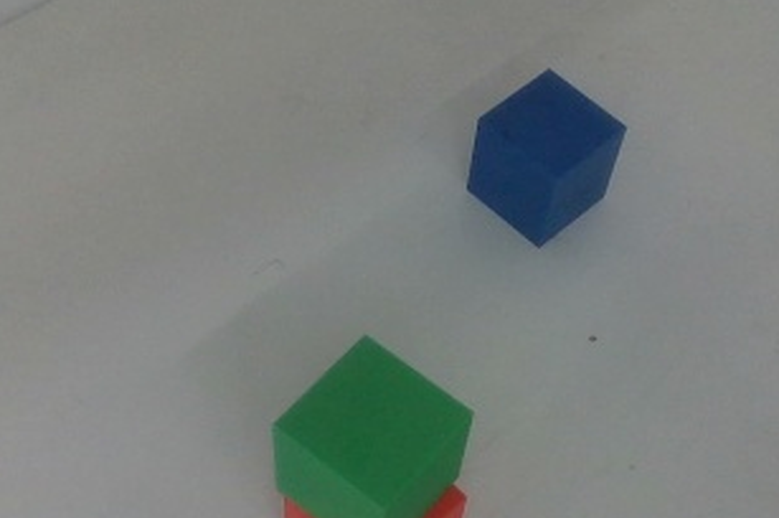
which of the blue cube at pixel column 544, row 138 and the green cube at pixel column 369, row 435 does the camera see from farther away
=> the blue cube
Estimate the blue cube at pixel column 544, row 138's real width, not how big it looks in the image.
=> 7.2 cm
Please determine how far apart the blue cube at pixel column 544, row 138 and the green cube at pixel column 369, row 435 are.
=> 23.1 cm
